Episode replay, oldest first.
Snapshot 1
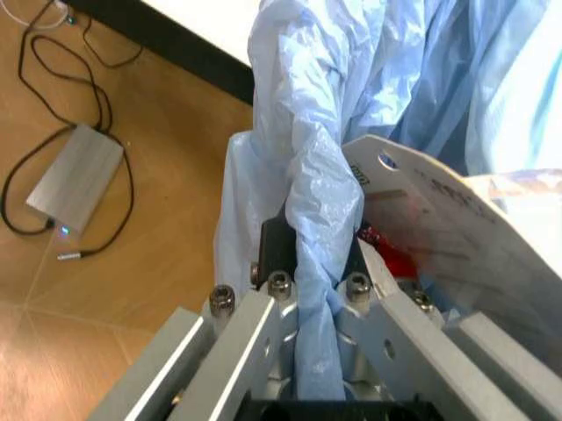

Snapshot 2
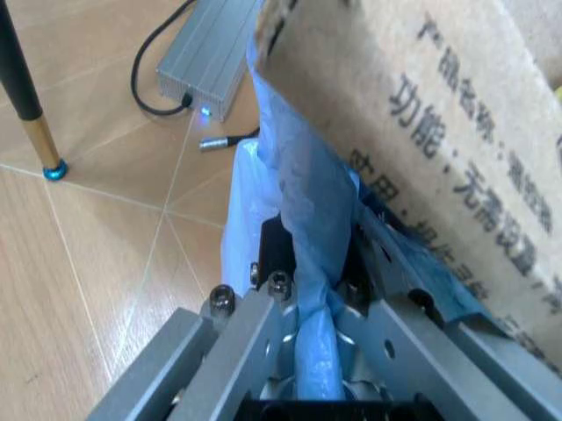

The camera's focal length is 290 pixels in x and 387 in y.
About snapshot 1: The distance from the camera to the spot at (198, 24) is 21.1 centimetres.
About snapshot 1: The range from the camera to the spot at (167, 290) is 87.1 centimetres.
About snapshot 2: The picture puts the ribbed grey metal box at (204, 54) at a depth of 54.9 centimetres.
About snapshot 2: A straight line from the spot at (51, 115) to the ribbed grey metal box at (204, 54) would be 28.0 centimetres long.
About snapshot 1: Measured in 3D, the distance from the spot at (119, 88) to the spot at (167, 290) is 59.1 centimetres.
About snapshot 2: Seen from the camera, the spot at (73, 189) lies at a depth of 45.6 centimetres.
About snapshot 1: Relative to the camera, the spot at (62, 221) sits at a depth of 76.1 centimetres.
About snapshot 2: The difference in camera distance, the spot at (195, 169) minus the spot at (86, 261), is 8.4 centimetres.
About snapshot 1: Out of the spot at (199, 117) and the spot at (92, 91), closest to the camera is the spot at (92, 91).
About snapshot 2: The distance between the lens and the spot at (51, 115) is 49.7 centimetres.
